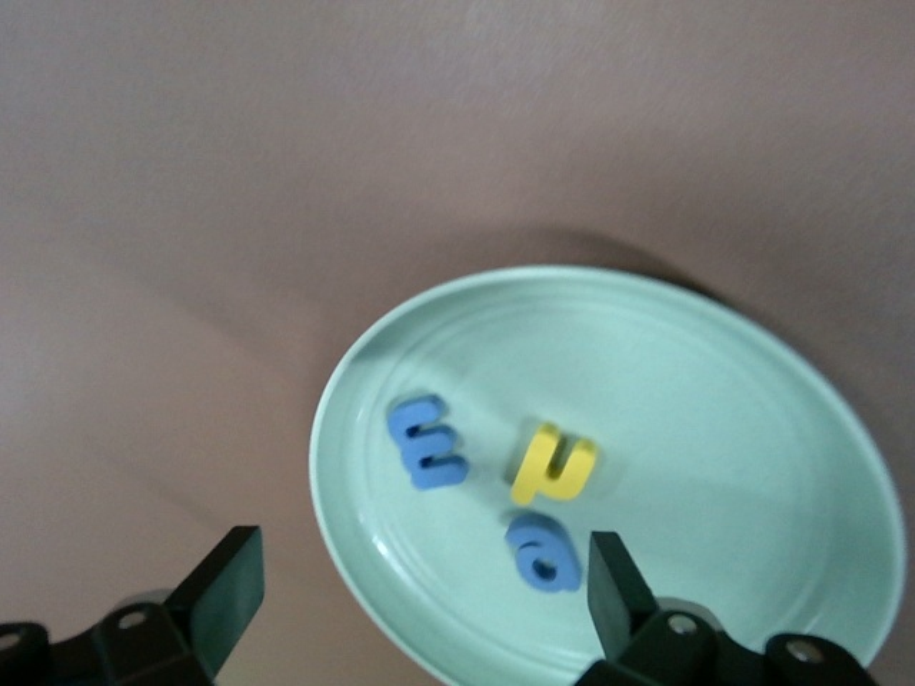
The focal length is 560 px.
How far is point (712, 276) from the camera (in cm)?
17.1
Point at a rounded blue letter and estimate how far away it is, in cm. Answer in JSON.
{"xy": [545, 550], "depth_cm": 21.6}
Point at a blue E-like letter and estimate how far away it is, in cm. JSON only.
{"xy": [426, 442], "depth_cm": 21.7}
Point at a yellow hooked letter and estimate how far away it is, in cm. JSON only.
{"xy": [536, 465], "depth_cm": 20.0}
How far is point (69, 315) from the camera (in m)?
0.275
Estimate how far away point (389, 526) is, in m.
0.240
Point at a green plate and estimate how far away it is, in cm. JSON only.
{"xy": [716, 370], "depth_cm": 17.4}
